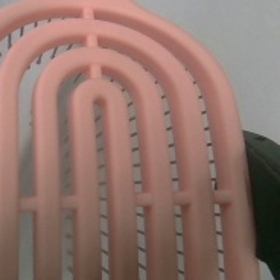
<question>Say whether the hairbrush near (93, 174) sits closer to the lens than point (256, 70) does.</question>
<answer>yes</answer>
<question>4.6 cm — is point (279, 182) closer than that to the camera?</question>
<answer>no</answer>
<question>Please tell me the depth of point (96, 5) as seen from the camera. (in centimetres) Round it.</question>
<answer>8 cm</answer>
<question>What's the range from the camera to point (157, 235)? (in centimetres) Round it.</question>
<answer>7 cm</answer>
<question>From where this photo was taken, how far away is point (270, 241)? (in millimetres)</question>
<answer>78 mm</answer>
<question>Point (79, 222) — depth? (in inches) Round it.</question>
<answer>3 in</answer>
